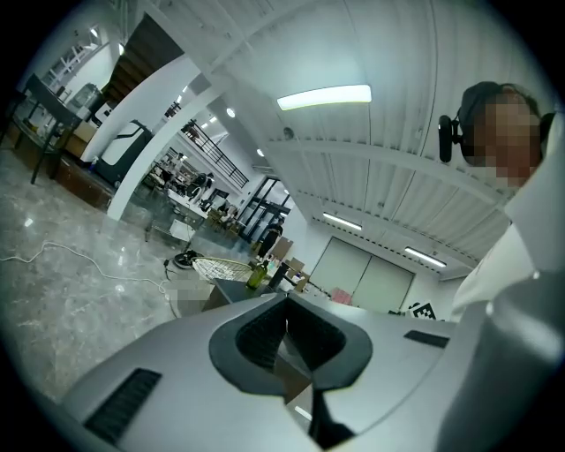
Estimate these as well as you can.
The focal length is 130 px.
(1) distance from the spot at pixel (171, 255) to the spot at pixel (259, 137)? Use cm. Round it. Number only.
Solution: 277
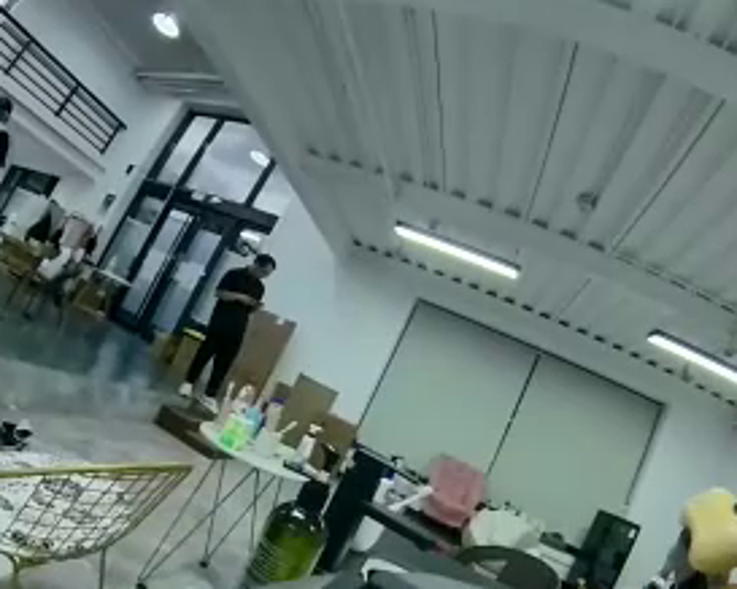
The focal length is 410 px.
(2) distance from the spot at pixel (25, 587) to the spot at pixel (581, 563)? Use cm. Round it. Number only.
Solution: 490
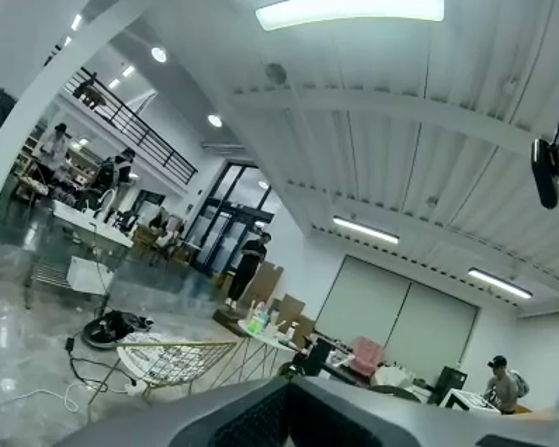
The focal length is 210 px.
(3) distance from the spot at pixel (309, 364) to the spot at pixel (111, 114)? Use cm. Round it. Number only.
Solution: 848
